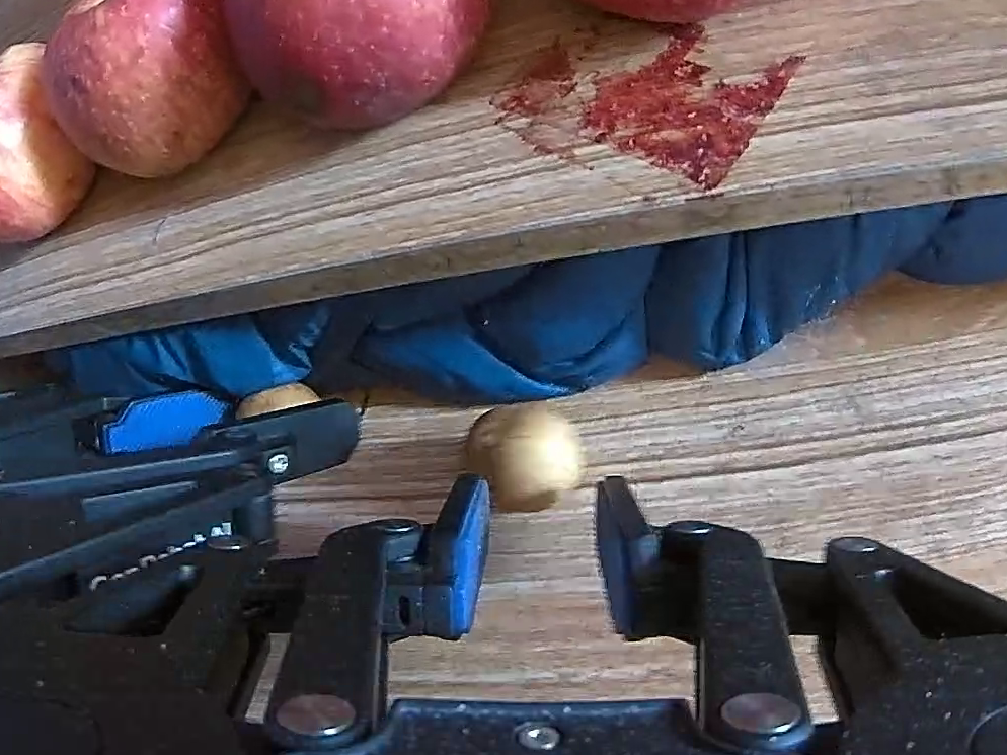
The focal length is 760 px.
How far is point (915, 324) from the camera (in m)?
0.182
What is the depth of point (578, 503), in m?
0.188
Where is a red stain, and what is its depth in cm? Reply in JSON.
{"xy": [663, 116], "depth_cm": 15.4}
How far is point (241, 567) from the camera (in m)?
0.083
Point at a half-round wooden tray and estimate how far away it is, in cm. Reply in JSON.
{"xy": [1000, 10], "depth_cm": 14.0}
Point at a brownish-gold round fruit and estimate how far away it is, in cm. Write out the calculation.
Position in the image: (528, 449)
Endpoints: (467, 467), (580, 448)
Size in the image = √((580 − 467)² + (467 − 448)²) = 115 px
Actual size ≈ 2.4 cm
Depth = focal length × actual size / size in the image = 760 × 2.4 / 115 = 15.9 cm
